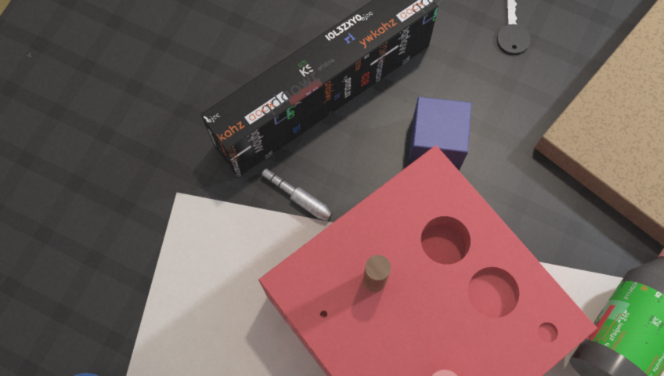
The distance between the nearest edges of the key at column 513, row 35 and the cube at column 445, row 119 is 7.3cm.
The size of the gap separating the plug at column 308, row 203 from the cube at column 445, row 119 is 7.2cm.
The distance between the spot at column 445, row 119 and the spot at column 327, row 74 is 9.3cm.
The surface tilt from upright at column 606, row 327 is 36°.
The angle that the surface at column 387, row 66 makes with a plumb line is 0°.
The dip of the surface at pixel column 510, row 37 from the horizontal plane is 0°.
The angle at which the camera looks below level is 72°.
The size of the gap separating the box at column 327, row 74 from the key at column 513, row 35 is 5.6cm.
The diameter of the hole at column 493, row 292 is 3.3cm.
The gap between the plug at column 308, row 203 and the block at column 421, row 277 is 1.8cm.
